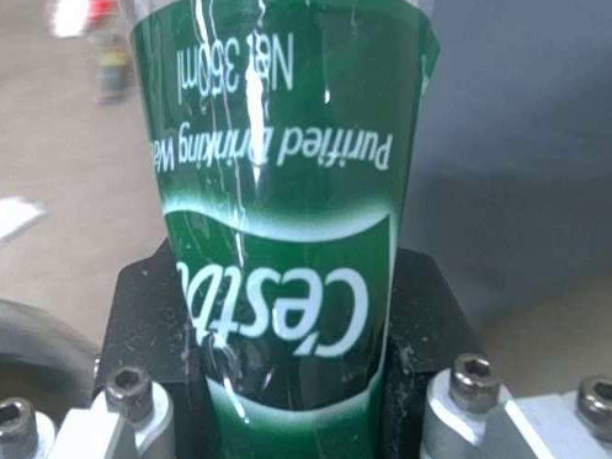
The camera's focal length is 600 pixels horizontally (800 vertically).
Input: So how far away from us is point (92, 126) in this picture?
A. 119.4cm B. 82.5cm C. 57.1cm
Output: A
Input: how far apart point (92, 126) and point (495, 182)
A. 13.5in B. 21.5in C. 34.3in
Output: C
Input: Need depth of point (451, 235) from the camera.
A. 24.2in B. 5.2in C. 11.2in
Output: A
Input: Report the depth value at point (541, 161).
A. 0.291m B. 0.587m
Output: B
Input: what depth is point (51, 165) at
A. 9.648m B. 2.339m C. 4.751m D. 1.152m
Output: D
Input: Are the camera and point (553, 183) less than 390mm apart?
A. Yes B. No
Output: B
